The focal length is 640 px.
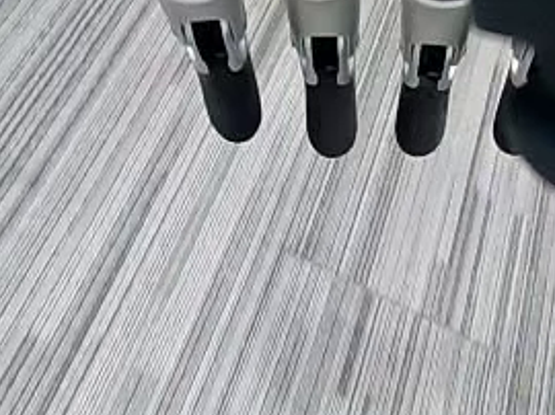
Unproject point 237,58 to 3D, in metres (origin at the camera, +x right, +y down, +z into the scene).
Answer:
(-0.009, -0.035, 0.163)

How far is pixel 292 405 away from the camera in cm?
62.9

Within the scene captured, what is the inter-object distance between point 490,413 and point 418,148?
593 millimetres

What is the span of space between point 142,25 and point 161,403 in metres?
0.420

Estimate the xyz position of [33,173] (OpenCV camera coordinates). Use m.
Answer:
(-0.223, -0.027, 0.670)

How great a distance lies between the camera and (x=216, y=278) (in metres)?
0.667

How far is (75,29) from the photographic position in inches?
29.66

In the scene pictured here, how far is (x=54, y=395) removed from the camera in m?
0.585

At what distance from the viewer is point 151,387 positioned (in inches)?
23.80

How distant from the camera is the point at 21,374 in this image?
0.587 m

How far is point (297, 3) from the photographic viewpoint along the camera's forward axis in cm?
15.6

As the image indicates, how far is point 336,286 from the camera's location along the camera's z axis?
27.63 inches

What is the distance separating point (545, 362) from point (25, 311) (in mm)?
570

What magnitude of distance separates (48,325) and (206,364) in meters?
0.140

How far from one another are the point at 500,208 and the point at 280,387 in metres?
0.395

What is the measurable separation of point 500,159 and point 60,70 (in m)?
0.542

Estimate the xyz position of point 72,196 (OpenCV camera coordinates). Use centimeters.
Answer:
(-19.0, -0.6, 66.9)

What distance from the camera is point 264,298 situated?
0.672 meters
